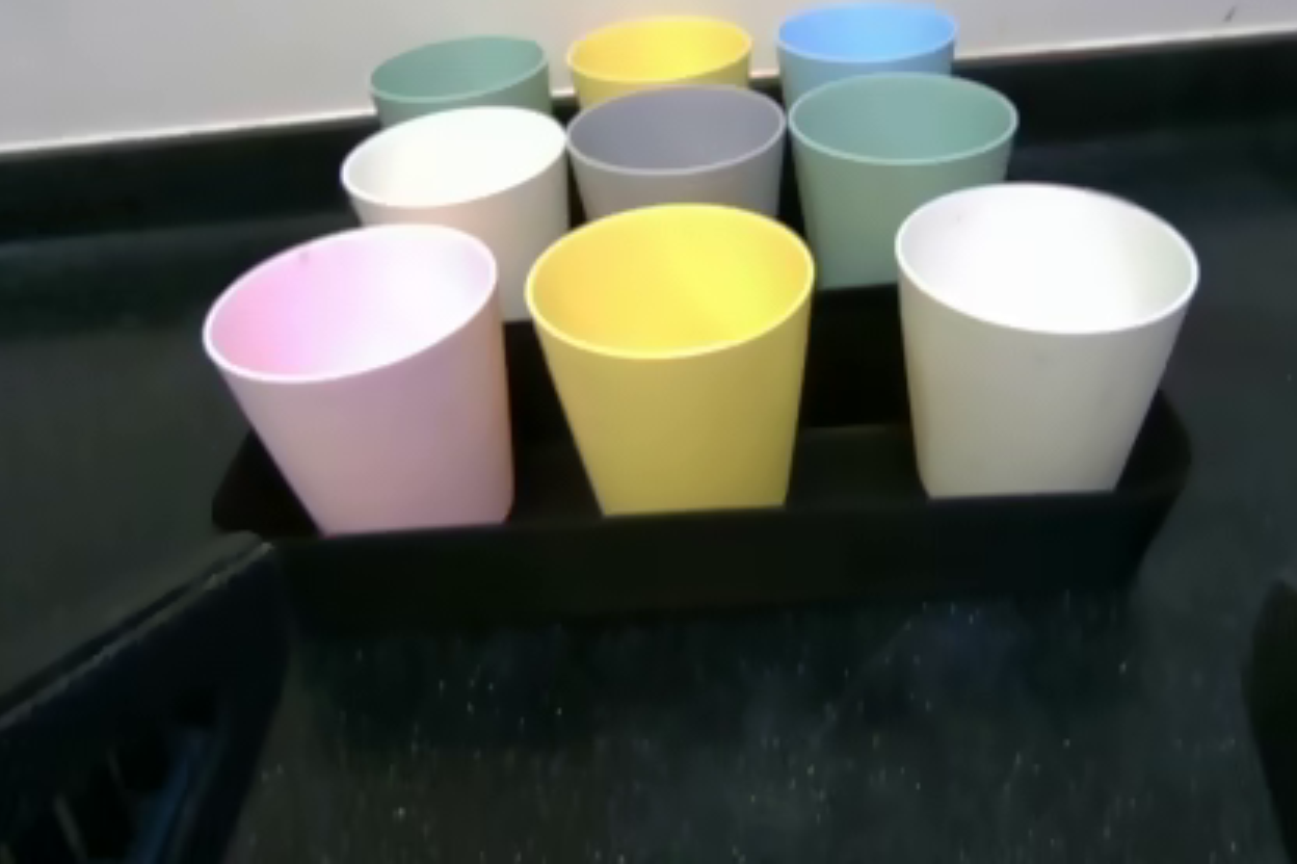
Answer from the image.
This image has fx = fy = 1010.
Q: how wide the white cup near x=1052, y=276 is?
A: 6.4 cm
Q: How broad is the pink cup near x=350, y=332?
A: 6.7 cm
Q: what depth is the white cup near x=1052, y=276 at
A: 29.0 cm
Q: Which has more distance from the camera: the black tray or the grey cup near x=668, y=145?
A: the grey cup
